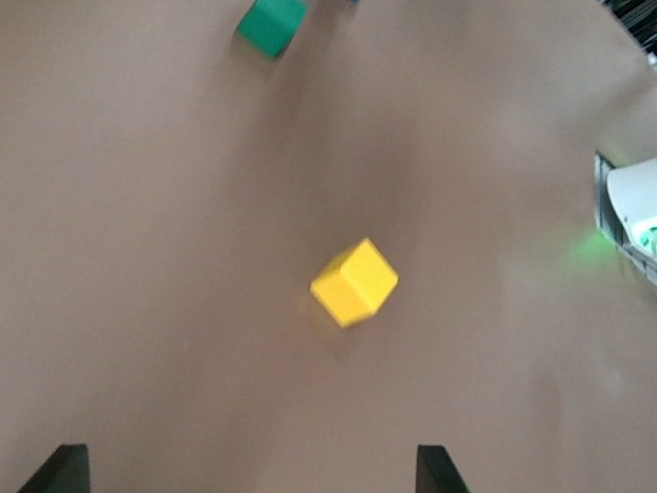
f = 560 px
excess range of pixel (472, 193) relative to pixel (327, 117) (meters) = 0.114
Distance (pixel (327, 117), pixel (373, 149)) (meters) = 0.067
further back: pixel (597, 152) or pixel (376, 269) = pixel (597, 152)
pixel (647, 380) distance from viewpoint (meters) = 0.822
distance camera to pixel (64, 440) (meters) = 0.342
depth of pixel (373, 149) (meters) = 0.649
